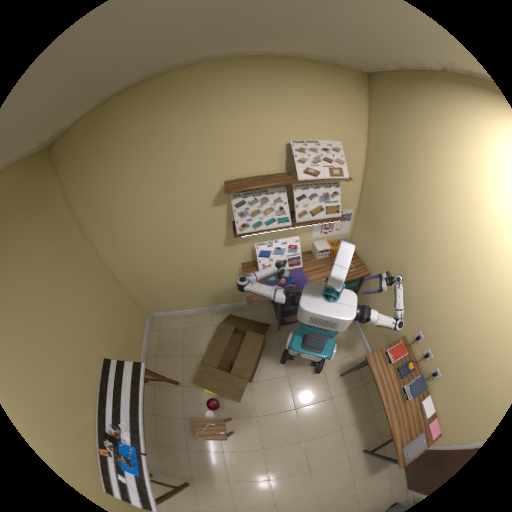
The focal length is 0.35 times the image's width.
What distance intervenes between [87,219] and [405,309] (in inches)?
116.14

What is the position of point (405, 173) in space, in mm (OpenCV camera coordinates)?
(1049, -579, 842)

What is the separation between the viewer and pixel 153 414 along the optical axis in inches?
48.63

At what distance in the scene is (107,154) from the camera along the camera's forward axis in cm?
86.2

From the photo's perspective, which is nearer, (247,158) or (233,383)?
(247,158)

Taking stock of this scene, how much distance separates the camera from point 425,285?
32.96 inches

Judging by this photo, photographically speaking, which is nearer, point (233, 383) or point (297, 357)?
point (233, 383)

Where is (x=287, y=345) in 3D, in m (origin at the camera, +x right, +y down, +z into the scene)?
(0.235, 0.668, 1.201)

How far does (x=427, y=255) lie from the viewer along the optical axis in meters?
0.805

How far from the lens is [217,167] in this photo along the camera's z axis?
3.808 ft

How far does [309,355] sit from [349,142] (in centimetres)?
167.9

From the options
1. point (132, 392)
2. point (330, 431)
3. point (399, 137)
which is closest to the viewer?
point (399, 137)

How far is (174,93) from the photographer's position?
0.729 m

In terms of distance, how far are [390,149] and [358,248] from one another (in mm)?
1079

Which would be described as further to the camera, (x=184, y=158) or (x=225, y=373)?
(x=225, y=373)

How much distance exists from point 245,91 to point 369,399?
295.8 cm

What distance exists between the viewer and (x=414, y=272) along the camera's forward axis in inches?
37.23

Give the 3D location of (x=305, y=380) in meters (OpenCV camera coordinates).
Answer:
(0.530, 1.334, 1.534)

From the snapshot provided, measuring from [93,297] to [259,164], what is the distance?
6.527 ft

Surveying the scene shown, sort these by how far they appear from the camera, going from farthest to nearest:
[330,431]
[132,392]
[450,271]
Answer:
[330,431] > [132,392] > [450,271]

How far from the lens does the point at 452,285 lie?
23.38 inches

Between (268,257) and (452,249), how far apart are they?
1.484m

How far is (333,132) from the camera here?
1061 mm
